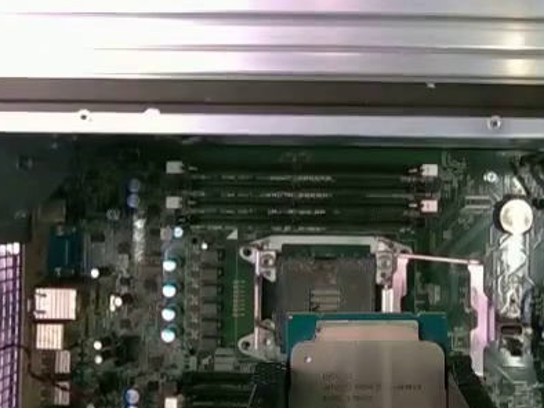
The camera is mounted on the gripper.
depth order the point at (340, 251) vs the point at (370, 106) - farther: point at (340, 251)
deeper of the point at (120, 330) and the point at (481, 138): point at (120, 330)
sensor-to-point at (207, 361) distance (m): 0.339
